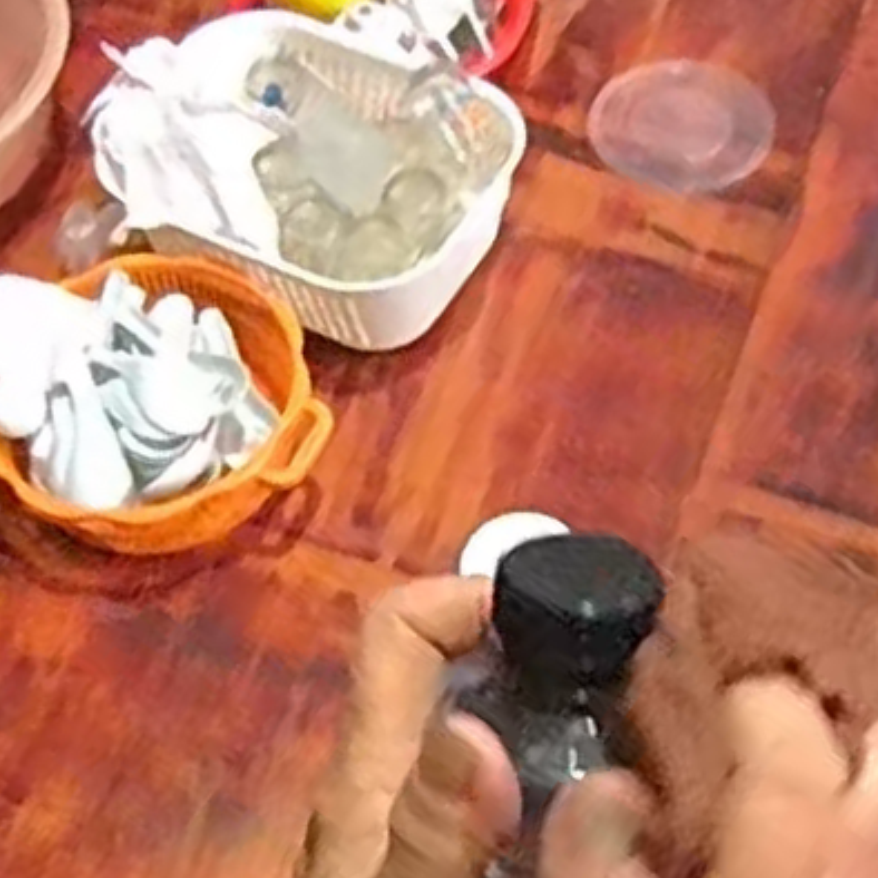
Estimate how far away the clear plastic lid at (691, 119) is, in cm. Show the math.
Opposite edges: (585, 127), (775, 127)
Actual size ≈ 15.5 cm
Size in the image = 775 − 585 = 190 px
Focal length ≈ 1400 px
Distance = focal length × actual size ÷ size in the image = 1400 × 15.5 ÷ 190 = 114.2 cm
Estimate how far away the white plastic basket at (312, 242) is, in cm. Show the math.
Opposite edges: (116, 60), (492, 248)
Actual size ≈ 31.1 cm
Size in the image = √((492 − 116)² + (248 − 60)²) = 420 px
Distance = focal length × actual size ÷ size in the image = 1400 × 31.1 ÷ 420 = 103.7 cm
